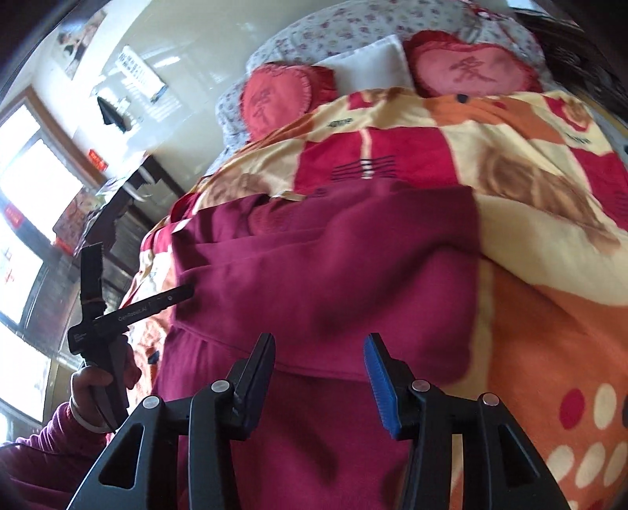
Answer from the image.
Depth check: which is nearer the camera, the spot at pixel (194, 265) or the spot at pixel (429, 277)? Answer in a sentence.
Weighing the spot at pixel (194, 265) against the spot at pixel (429, 277) for camera distance, the nearer is the spot at pixel (429, 277).

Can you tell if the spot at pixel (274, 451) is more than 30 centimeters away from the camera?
no

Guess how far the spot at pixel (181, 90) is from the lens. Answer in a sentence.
The spot at pixel (181, 90) has a depth from the camera of 94.5 centimeters.

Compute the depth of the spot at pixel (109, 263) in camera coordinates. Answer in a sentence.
The camera is separated from the spot at pixel (109, 263) by 114.0 centimeters.

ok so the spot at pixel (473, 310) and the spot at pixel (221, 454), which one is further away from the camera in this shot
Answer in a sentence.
For the spot at pixel (473, 310) versus the spot at pixel (221, 454), the deeper object is the spot at pixel (473, 310).

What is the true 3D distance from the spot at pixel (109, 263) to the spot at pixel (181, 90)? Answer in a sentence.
From the spot at pixel (109, 263) to the spot at pixel (181, 90) it is 116.6 centimeters.

